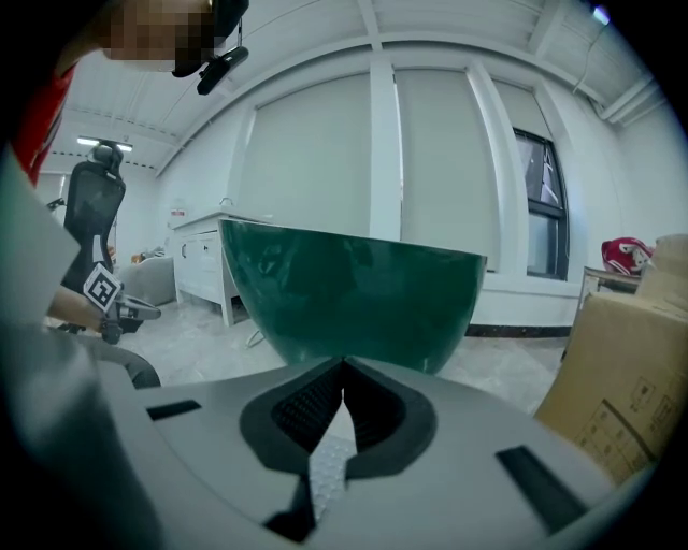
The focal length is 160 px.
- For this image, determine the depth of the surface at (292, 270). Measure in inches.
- Depth: 18.2 in.
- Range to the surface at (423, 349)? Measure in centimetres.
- 48.5 cm, roughly.
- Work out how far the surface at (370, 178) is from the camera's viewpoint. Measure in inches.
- I'd say 46.5 in.
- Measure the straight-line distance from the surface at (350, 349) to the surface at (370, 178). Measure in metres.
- Around 1.240 m.
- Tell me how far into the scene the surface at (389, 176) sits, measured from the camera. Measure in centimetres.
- Its depth is about 100.8 cm.
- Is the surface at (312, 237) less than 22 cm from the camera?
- nope
